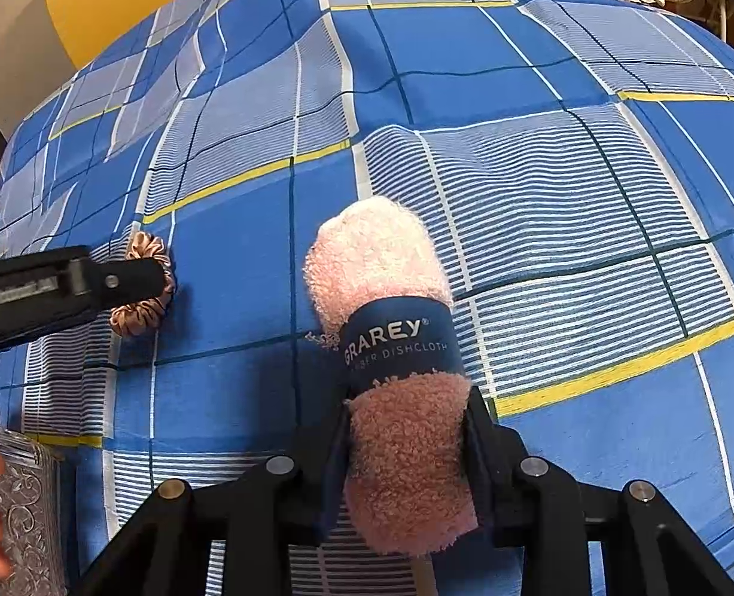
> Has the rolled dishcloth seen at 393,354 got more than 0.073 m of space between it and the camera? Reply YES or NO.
YES
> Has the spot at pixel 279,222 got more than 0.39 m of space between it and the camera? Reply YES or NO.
NO
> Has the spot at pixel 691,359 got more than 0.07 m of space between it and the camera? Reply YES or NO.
YES
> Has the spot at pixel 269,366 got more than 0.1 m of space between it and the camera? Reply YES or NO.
YES
